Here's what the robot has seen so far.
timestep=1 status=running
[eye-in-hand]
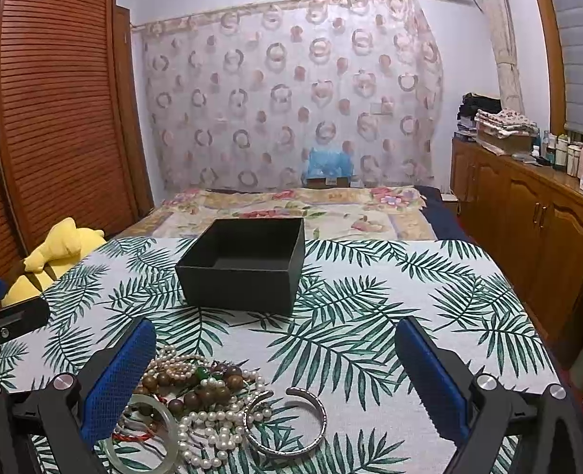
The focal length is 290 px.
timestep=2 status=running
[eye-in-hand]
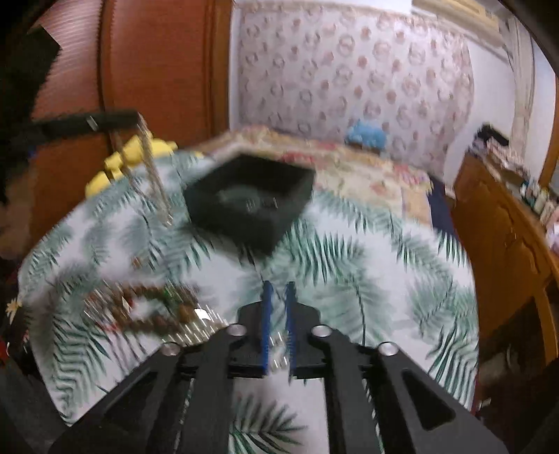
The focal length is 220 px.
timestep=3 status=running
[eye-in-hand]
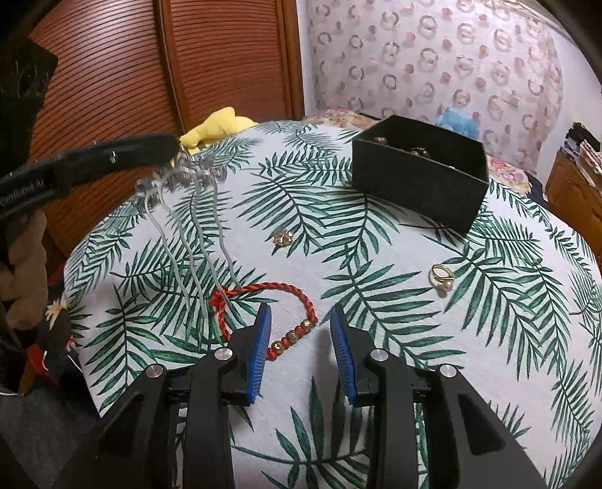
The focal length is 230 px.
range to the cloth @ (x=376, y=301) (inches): 5.6
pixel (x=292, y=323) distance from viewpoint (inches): 5.5
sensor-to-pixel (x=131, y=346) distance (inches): 5.1
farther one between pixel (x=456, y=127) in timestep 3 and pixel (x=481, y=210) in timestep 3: pixel (x=456, y=127) in timestep 3
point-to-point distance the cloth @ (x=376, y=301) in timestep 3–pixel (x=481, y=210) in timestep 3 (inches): 6.9
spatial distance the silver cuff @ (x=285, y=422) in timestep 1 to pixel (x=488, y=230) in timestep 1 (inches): 70.5
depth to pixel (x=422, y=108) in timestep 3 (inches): 57.5
